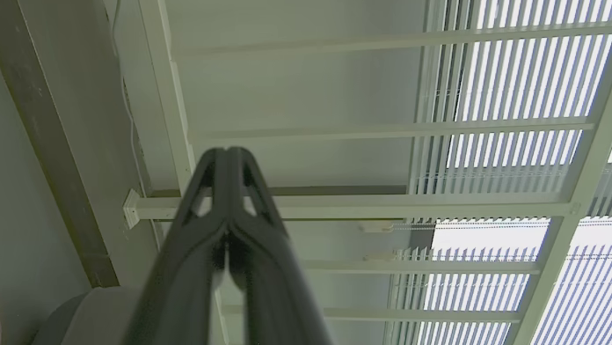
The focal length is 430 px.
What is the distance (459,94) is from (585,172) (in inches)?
11.32

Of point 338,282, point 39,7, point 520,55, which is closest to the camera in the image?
point 39,7

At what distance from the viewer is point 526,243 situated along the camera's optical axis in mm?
1220

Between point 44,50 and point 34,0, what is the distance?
3.24 inches

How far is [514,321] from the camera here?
1.29 m

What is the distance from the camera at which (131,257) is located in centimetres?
101.7

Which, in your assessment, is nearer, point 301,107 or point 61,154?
point 61,154

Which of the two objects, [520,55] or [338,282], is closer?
[520,55]

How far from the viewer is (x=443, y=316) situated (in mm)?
1320

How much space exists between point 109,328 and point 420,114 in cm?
73.9

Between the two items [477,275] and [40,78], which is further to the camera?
[477,275]

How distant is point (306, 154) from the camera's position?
1.20 metres

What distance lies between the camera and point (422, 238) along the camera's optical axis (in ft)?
3.96

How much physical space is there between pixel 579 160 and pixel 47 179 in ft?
3.50

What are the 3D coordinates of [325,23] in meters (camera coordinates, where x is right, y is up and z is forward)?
(0.045, 0.346, 1.008)

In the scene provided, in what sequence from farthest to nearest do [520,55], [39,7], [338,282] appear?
[338,282]
[520,55]
[39,7]

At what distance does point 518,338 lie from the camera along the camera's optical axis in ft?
4.32

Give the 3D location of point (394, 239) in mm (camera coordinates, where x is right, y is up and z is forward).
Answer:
(221, -172, 1209)

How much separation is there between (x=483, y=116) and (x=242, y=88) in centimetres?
54.5

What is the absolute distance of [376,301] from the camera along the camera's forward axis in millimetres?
1334

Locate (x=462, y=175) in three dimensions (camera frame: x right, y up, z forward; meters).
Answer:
(0.361, -0.004, 1.126)

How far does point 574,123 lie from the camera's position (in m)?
0.94

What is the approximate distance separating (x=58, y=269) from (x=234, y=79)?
0.60 metres
